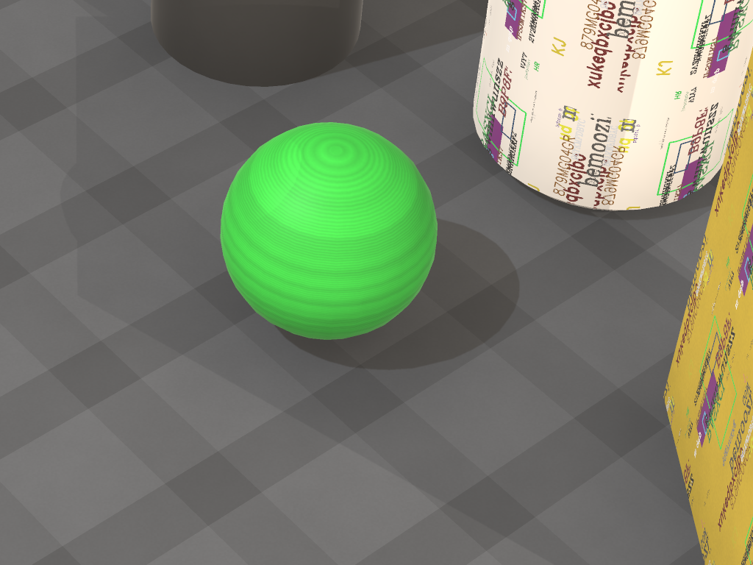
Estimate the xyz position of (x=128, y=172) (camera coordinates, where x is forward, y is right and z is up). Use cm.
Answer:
(75.7, -8.3, 3.7)

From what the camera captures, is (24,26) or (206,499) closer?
(206,499)

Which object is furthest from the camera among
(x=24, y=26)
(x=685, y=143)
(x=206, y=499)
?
(x=24, y=26)

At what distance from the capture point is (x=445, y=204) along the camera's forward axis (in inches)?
29.86

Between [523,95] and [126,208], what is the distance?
13.5 cm

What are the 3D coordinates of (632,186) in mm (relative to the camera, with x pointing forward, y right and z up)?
(747, 85, 32)

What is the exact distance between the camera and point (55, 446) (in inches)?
26.40

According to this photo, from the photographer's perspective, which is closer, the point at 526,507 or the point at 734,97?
the point at 526,507

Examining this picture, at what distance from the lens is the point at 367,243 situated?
665mm

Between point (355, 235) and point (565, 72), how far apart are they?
10.2 cm

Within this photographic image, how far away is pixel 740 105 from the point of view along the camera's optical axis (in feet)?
2.024

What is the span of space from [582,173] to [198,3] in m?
0.145

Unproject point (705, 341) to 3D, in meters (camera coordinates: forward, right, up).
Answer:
(0.654, 0.095, -0.017)

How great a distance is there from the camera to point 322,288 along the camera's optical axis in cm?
66.8

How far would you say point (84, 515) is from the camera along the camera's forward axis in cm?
65.3

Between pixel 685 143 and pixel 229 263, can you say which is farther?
pixel 685 143

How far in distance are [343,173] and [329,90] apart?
0.433 feet

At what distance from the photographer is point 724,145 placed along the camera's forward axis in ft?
2.506

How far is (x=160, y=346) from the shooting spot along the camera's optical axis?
702mm

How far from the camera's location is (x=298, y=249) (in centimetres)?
66.5

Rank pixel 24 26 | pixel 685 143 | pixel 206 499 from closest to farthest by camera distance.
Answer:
1. pixel 206 499
2. pixel 685 143
3. pixel 24 26

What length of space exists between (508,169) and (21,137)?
16.5cm

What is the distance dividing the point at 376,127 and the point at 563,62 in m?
0.090
